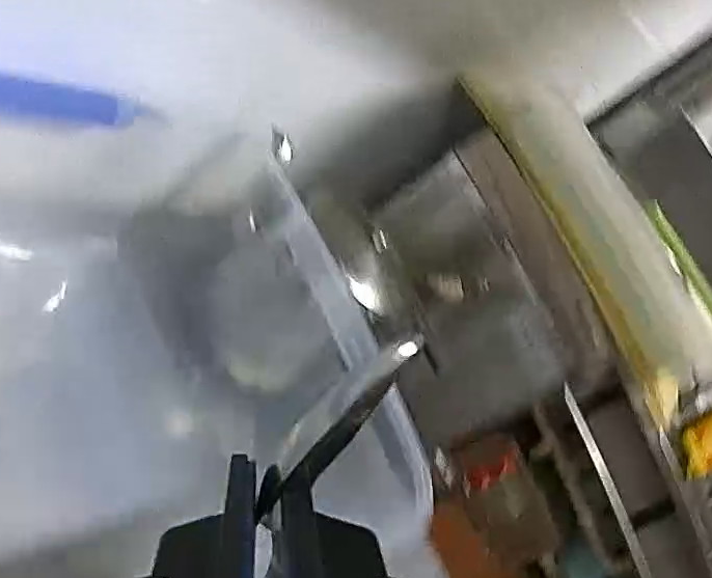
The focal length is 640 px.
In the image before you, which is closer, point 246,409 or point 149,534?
point 149,534

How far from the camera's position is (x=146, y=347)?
1.407 feet

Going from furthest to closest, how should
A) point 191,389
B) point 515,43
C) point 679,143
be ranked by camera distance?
point 679,143 → point 515,43 → point 191,389

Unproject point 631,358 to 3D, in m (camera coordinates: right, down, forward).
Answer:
(0.244, 0.058, 0.519)

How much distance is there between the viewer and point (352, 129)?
55.4 centimetres

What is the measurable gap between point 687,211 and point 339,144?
44.0 centimetres

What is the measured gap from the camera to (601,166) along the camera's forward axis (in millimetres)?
548

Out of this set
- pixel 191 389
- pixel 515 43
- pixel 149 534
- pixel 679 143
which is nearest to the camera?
pixel 149 534

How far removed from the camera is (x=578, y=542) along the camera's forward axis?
2290mm

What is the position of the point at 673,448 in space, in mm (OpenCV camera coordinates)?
(1217, 578, 2136)

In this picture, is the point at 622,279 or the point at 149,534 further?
the point at 622,279

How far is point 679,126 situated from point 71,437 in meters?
0.75

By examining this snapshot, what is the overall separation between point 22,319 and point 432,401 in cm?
41.3

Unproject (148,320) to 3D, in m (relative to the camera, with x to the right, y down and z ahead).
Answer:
(-0.150, 0.022, 0.444)

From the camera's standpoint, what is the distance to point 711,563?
6.387 feet

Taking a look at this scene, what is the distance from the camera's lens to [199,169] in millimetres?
489

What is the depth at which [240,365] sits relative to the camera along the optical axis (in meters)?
0.48

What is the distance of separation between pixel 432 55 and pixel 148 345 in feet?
1.07

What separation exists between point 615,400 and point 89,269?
2138mm

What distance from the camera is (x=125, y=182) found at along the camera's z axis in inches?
17.74

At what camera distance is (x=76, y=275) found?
41.0 centimetres

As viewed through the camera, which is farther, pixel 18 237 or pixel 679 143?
pixel 679 143

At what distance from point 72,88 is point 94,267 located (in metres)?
0.14
